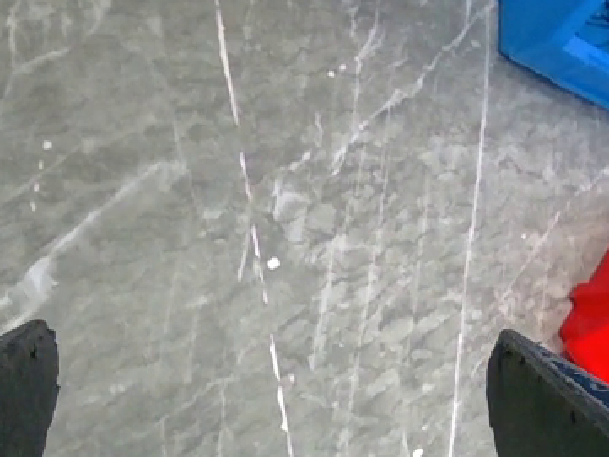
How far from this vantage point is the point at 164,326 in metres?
0.35

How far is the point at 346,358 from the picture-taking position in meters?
0.40

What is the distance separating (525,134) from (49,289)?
349 mm

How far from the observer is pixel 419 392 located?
0.43 m

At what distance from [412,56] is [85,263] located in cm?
25.3

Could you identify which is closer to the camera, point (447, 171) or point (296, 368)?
point (296, 368)

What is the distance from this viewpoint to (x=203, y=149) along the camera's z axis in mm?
376

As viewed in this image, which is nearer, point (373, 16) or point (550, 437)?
point (550, 437)

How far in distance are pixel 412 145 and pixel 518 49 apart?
107mm

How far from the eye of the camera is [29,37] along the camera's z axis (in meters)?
0.34

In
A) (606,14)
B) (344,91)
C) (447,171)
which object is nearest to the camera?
(344,91)

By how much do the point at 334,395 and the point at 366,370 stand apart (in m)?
0.03

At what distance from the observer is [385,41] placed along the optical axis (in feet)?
1.51

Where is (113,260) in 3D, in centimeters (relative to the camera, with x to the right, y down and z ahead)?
(-8.9, 1.5, 34.1)

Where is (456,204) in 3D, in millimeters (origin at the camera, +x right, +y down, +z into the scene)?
(98, -15, 471)

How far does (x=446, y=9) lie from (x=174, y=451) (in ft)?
1.10

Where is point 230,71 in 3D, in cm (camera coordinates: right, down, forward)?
(-4.0, -8.4, 39.4)

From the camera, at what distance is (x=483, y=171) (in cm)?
49.1

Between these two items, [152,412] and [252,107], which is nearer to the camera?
[152,412]

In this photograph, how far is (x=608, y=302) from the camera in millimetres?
487

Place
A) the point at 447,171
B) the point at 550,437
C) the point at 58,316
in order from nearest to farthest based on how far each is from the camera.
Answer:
the point at 550,437
the point at 58,316
the point at 447,171

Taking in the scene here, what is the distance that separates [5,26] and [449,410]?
1.050 ft

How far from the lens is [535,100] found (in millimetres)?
534
